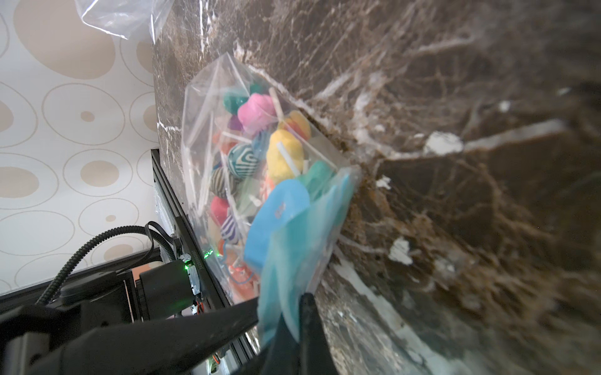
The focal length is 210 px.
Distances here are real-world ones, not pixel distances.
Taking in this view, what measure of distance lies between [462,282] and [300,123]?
0.085 m

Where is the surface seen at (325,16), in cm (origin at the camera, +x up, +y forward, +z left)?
(6.7, 8.9, -1.1)

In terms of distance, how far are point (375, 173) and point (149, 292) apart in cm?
30.0

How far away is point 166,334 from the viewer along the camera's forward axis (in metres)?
0.085

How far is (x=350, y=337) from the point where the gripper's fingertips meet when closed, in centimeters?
3.5

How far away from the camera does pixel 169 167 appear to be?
1.193 ft

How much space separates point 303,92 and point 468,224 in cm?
8.5

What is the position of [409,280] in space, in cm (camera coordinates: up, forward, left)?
(-3.3, 8.0, -4.2)

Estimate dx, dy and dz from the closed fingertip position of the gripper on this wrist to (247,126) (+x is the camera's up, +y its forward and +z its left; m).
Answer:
(0.082, 0.025, 0.030)

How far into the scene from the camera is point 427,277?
7.5cm

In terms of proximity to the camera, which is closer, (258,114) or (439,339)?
(439,339)

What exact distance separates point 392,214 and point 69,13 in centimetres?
50.6

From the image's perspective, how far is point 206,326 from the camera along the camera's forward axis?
0.090 meters

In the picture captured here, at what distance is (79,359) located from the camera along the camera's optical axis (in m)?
0.074

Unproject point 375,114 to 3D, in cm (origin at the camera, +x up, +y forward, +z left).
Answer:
(2.5, 8.0, -2.9)

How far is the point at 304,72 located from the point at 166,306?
1.002ft

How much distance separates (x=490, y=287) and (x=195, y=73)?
0.827 feet

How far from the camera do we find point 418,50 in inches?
2.61

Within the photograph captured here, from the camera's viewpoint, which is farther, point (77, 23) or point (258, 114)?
point (77, 23)

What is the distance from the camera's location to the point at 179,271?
28.0 centimetres

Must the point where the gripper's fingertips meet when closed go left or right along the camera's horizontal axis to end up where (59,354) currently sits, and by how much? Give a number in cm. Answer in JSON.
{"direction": "left", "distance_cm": 8.7}

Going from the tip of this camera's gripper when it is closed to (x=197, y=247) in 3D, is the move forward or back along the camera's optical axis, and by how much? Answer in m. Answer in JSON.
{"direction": "forward", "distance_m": 0.201}

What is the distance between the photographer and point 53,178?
388mm

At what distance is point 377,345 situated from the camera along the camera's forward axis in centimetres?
9.5

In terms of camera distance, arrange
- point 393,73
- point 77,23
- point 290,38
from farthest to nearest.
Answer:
point 77,23 > point 290,38 > point 393,73

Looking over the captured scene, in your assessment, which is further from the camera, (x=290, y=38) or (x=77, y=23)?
(x=77, y=23)

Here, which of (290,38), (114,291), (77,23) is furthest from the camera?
(77,23)
